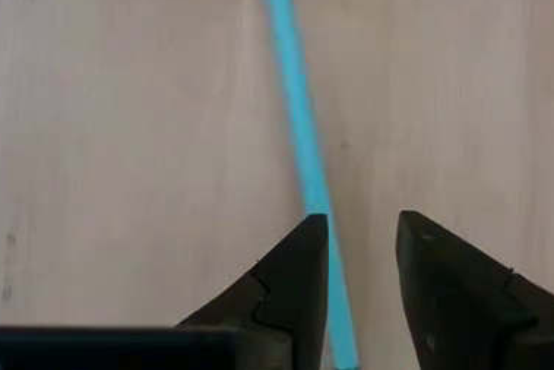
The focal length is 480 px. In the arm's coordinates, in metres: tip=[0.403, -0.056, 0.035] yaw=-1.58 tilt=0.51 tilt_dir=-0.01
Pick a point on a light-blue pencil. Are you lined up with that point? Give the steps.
Light-blue pencil: at (316, 201)
Spot straight below the gripper: (342, 237)
Offset right in the picture ~ -0.008 m
Offset up in the picture ~ 0.011 m
Picture right, in the arm's axes = (cos(yaw), sin(yaw)) = (cos(-1.58), sin(-1.58)) = (-0.009, -1.000)
Picture up, in the arm's axes = (-sin(yaw), cos(yaw)) = (1.000, -0.009)
Move = offset right * picture right + offset up * picture up = -0.008 * (-0.009, -1.000) + 0.011 * (1.000, -0.009) = (0.011, 0.008) m
Goal = tip + move = (0.403, -0.056) + (0.011, 0.008) = (0.414, -0.048) m
Length of the move = sqrt(0.011**2 + 0.008**2) = 0.014 m
Lined up (within 0.02 m)? 0.014 < 0.02, so yes
